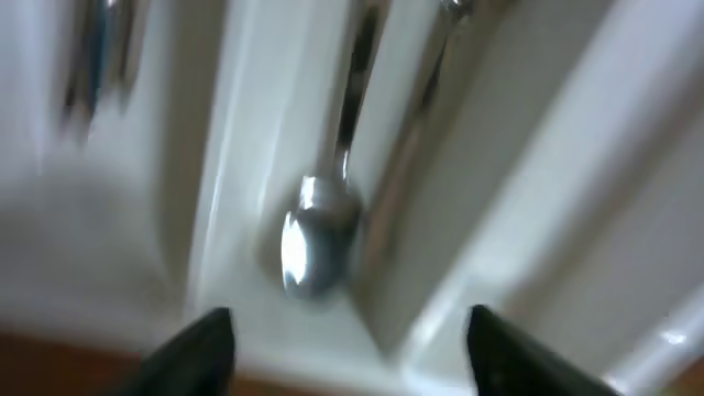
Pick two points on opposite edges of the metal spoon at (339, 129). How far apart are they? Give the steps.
True span ≈ 13.5 cm
Endpoints: (306, 297), (361, 23)
Span in the image = √((361 − 306)² + (297 − 23)²) = 279 px
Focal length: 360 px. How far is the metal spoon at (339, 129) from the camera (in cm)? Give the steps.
Depth = focal length × true span / span in the image = 360 × 13.5 / 279 = 17.4 cm
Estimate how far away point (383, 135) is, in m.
0.17
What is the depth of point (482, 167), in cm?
17.4
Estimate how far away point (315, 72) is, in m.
0.15
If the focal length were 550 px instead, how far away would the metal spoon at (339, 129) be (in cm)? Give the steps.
Depth = focal length × true span / span in the image = 550 × 13.5 / 279 = 26.6 cm
